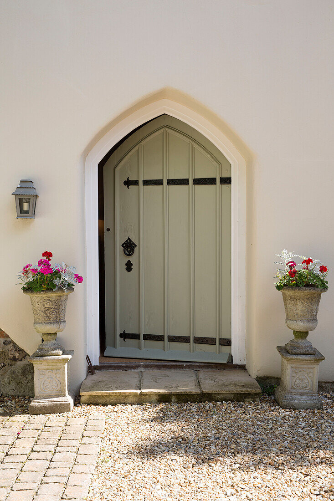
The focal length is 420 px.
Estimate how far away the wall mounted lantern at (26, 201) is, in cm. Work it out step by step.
Edges: (25, 179), (25, 218)
Real size ≈ 31.6 cm
Size in pixels = 218 - 179 = 39 px
Distance = focal length × real size / size in pixels = 420 × 31.6 / 39 = 340.3 cm
